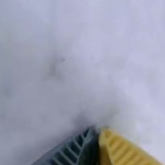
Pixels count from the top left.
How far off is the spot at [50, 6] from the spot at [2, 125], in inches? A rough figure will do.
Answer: 2
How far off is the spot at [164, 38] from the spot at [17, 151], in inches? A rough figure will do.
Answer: 3
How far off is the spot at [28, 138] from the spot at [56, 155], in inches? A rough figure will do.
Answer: 1
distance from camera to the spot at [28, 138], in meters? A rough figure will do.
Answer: 0.13
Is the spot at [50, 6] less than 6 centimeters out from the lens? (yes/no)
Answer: no
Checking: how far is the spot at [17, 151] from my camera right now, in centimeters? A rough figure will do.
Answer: 13
